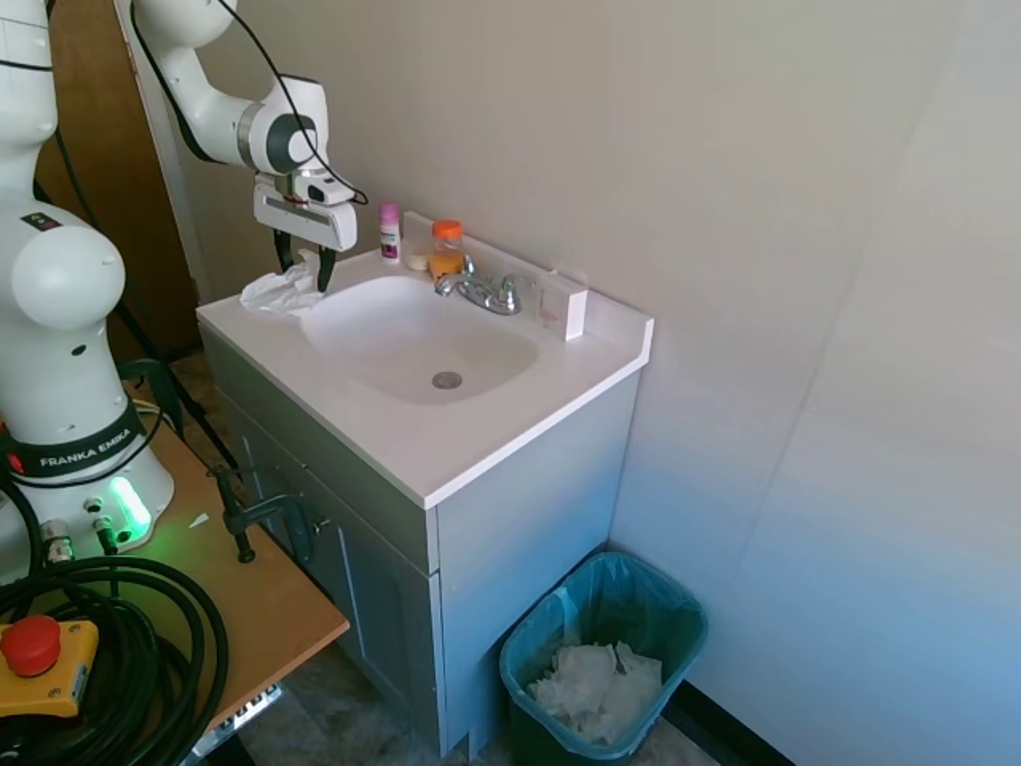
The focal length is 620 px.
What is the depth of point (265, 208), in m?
1.077
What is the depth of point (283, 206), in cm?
106.0
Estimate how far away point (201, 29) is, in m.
0.706
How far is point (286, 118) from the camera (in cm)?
88.3
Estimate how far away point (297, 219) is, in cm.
105.3
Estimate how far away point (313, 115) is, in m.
0.949
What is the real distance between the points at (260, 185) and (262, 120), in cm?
20.7
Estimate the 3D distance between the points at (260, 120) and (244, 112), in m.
0.029
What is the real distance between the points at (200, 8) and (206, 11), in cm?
0.7
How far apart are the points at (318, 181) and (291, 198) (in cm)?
6.0
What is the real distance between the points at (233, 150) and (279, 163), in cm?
6.7
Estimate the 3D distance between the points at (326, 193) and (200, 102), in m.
0.205
